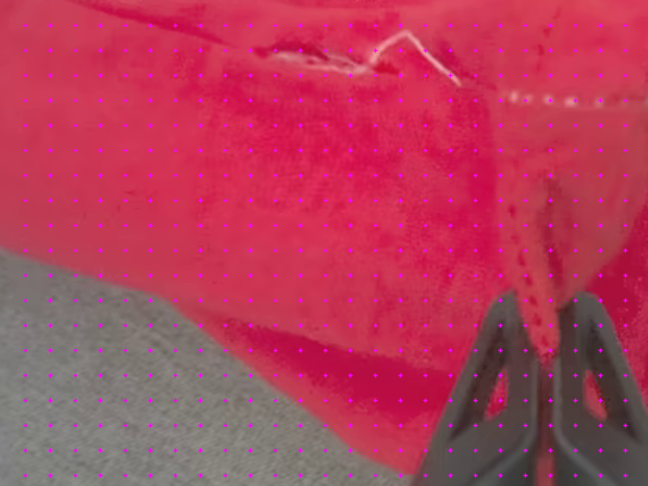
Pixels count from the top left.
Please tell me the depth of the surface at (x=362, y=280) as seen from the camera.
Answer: Approximately 148 mm.
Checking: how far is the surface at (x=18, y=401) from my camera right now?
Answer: About 204 mm.
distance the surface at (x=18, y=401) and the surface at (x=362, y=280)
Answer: Around 97 mm, point to point.
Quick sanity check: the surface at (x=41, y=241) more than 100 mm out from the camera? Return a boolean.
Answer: True
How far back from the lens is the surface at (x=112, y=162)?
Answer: The camera is 167 mm from the surface at (x=112, y=162).
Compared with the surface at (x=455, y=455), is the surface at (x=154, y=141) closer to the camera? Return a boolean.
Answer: False
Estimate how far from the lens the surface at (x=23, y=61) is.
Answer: Approximately 177 mm.
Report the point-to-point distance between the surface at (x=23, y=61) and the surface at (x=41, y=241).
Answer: I get 36 mm.
